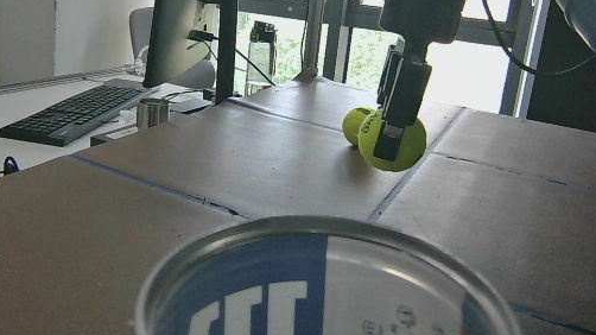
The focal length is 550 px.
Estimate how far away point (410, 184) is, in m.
0.77
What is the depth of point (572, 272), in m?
0.56
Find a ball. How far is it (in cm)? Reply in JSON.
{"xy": [349, 125], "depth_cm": 88.3}
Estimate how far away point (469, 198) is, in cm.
73.2
